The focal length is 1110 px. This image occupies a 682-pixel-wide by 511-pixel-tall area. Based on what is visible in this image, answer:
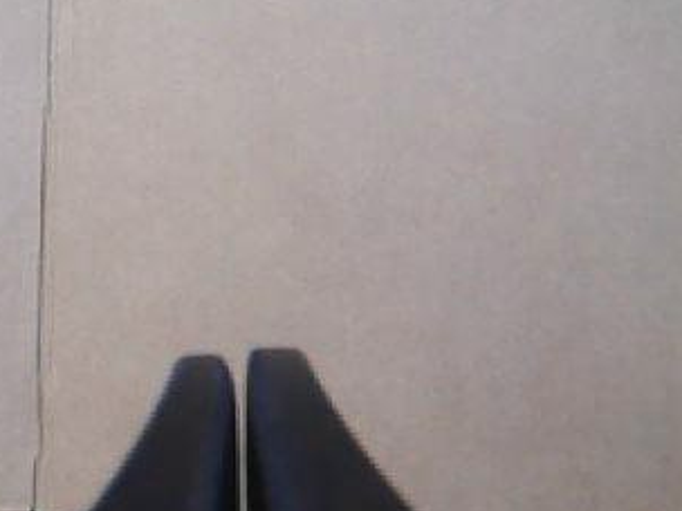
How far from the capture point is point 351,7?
290mm

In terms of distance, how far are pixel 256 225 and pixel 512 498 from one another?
0.093m

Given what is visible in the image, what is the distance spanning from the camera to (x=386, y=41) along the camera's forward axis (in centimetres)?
28.6

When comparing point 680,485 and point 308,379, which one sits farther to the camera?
point 680,485

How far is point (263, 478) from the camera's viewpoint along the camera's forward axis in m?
0.093

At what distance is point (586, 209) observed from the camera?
0.878ft

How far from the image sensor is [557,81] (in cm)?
27.0

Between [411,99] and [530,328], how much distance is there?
0.063 m

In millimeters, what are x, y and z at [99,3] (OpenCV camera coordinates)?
(-71, -75, 318)

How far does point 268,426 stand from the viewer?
99 mm

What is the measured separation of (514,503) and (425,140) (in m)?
0.089

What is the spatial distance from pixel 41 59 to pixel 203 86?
2.25 inches

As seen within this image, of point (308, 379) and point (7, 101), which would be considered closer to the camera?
point (308, 379)

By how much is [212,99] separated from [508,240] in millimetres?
90

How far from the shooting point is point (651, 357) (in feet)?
0.860

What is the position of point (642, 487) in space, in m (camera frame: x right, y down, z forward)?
(0.066, 0.051, 0.263)

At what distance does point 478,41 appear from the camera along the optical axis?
0.277m

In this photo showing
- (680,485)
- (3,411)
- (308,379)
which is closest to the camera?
(308,379)

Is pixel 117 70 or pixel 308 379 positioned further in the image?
pixel 117 70

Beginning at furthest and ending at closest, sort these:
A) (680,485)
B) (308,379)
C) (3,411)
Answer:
(3,411) > (680,485) > (308,379)

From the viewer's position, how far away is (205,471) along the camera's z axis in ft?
0.302

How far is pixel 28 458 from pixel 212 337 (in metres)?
0.071

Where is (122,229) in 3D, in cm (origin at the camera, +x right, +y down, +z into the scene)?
(-6.2, -0.7, 31.4)
